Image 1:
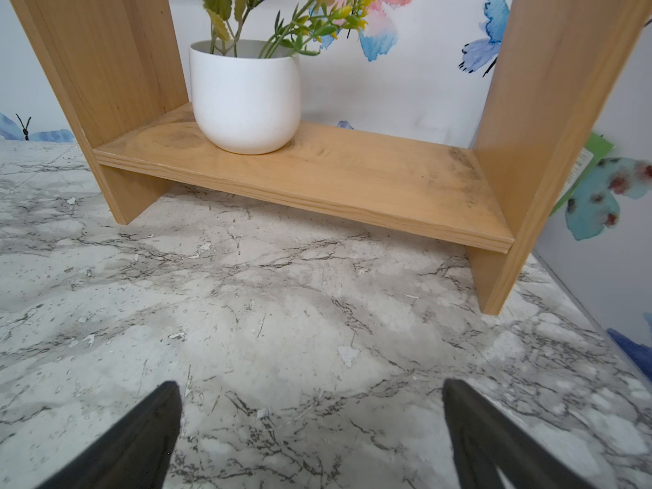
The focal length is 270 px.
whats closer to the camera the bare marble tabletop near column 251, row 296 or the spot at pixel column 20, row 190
The bare marble tabletop near column 251, row 296.
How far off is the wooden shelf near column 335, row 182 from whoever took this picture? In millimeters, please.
231 millimetres.
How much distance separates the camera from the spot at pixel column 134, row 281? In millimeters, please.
226 millimetres.
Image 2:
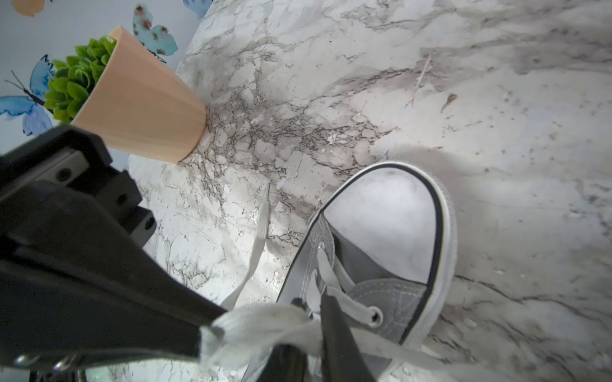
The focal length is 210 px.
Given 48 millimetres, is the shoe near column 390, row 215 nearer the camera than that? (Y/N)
N.
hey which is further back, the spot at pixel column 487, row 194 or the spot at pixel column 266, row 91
The spot at pixel column 266, row 91.
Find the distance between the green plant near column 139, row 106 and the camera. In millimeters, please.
248 millimetres.
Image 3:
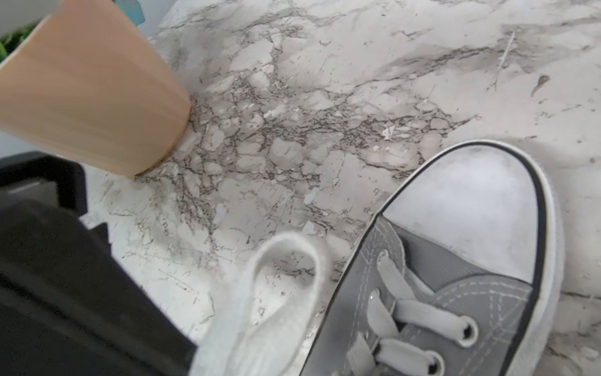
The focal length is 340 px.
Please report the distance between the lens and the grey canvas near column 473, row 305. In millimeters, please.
107 millimetres.
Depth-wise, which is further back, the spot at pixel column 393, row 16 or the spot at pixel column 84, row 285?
The spot at pixel column 393, row 16.
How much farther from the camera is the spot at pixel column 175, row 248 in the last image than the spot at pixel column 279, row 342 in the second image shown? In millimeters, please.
222 millimetres.
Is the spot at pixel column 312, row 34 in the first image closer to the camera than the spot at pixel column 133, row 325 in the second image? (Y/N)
N.
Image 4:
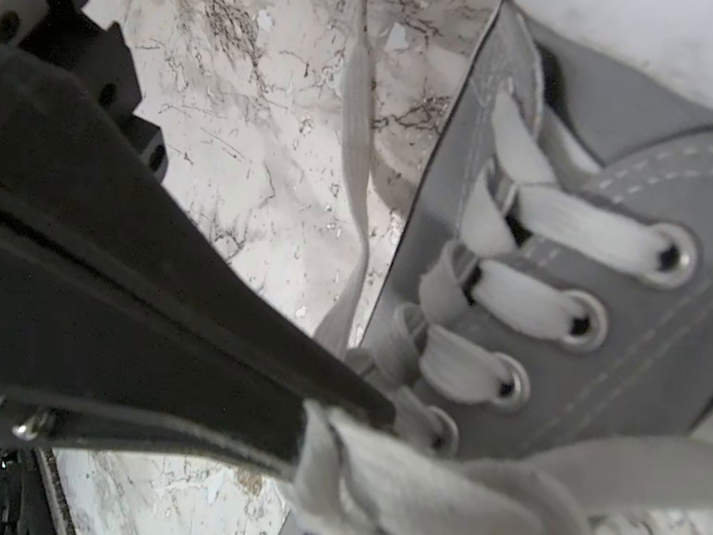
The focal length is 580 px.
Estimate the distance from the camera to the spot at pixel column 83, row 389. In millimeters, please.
81 millimetres.
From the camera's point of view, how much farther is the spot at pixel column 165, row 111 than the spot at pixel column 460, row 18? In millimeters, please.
147 millimetres.
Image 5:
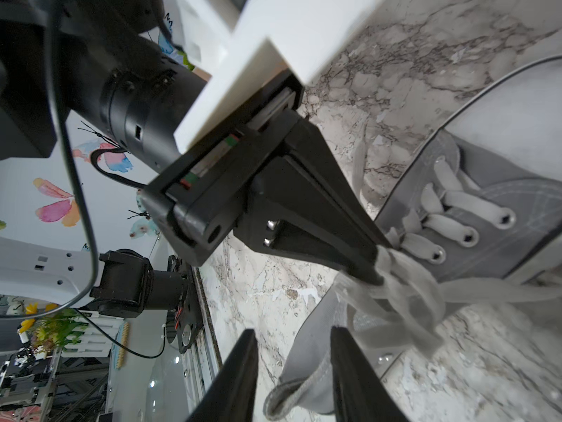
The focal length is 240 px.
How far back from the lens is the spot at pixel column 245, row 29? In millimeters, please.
53 millimetres.
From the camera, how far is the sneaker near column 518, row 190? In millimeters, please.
104 millimetres.
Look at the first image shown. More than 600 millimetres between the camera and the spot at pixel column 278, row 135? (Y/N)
N.
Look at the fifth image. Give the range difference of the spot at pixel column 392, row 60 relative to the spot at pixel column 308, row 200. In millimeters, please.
126 millimetres.
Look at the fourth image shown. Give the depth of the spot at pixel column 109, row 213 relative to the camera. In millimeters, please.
84 millimetres.
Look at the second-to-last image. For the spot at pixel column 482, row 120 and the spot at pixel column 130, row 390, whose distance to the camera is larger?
The spot at pixel column 482, row 120.
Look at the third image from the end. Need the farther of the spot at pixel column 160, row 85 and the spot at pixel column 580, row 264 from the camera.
The spot at pixel column 160, row 85.
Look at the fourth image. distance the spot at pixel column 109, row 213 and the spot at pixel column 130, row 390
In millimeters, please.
24 millimetres.
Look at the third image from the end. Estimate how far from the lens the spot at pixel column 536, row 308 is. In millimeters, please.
107 millimetres.
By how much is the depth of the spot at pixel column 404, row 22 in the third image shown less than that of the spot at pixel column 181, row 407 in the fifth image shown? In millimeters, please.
99 millimetres.
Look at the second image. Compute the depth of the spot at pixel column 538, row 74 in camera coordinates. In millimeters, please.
136 millimetres.
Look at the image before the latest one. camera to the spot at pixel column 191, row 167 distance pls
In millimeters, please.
293 millimetres.
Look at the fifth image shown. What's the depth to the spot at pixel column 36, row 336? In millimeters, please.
648 millimetres.
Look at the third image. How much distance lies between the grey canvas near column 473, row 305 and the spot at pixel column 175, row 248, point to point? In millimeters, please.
242 millimetres.
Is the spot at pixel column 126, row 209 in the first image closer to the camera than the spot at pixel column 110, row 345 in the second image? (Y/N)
N.
